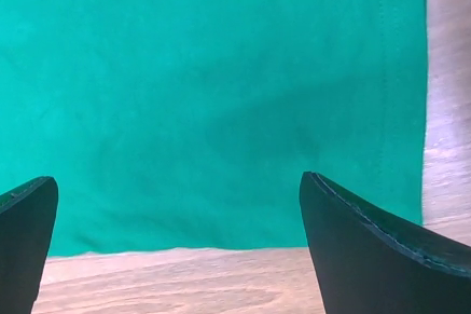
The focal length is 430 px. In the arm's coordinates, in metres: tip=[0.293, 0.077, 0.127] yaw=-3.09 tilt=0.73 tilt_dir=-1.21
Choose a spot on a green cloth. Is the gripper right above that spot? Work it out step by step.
Green cloth: at (169, 40)
Where the gripper would land: (231, 130)
Offset right in the picture ≈ -0.035 m
Offset up in the picture ≈ 0.052 m
Picture right, in the arm's axes = (cos(yaw), sin(yaw)) = (cos(-3.09), sin(-3.09)) = (-0.999, -0.052)
Picture up, in the arm's axes = (-sin(yaw), cos(yaw)) = (0.052, -0.999)
Move = offset right × picture right + offset up × picture up = -0.035 × (-0.999, -0.052) + 0.052 × (0.052, -0.999) = (0.038, -0.050) m
Goal = tip + move = (0.293, 0.077) + (0.038, -0.050) = (0.331, 0.027) m
Distance to move = √(0.038² + (-0.050)²) = 0.063 m
Lined up (within 0.02 m)? 0.063 ≥ 0.02, so no
